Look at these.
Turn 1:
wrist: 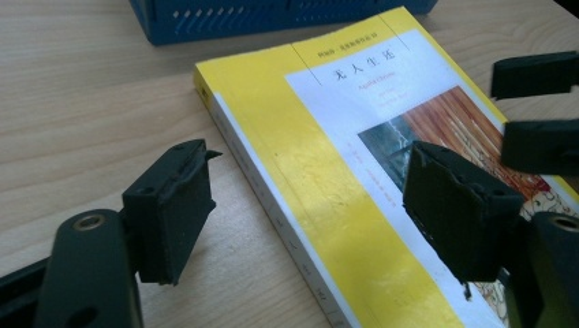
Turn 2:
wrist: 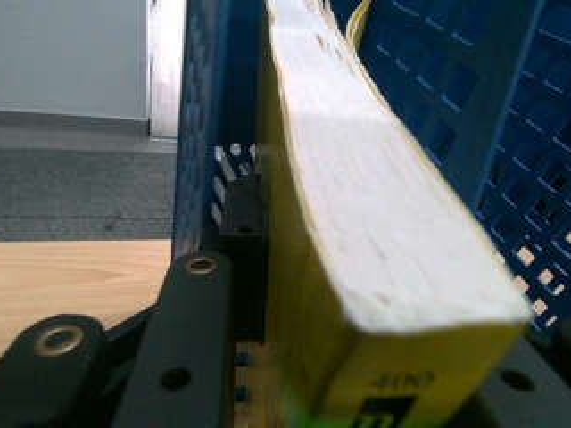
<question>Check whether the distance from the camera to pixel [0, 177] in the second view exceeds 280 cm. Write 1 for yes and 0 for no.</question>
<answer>0</answer>
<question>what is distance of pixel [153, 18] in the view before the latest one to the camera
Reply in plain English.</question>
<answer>It's 15.3 cm away.</answer>
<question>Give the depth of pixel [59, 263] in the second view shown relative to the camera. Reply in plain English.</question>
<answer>About 29.0 cm from the camera.</answer>
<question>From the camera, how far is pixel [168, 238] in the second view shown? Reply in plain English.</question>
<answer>That's 115.7 cm.</answer>
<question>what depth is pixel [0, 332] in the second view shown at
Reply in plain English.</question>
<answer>Roughly 23.9 cm from the viewpoint.</answer>
